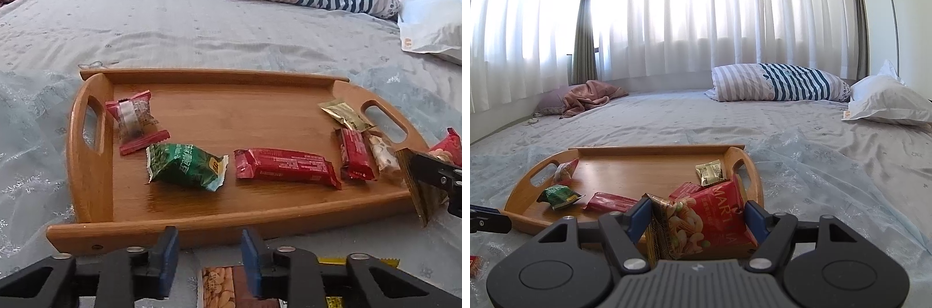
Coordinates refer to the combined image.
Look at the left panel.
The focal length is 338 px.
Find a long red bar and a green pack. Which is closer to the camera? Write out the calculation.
Long red bar: at (284, 166), depth: about 27.9 cm
Green pack: at (186, 166), depth: about 24.5 cm
Depths: 24.5 < 27.9
Answer: green pack
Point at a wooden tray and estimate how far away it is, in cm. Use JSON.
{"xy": [88, 179], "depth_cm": 23.1}
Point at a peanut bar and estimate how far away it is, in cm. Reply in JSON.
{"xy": [237, 295], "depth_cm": 18.2}
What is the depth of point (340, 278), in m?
0.09
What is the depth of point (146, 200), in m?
0.25
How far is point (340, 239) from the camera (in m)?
0.24
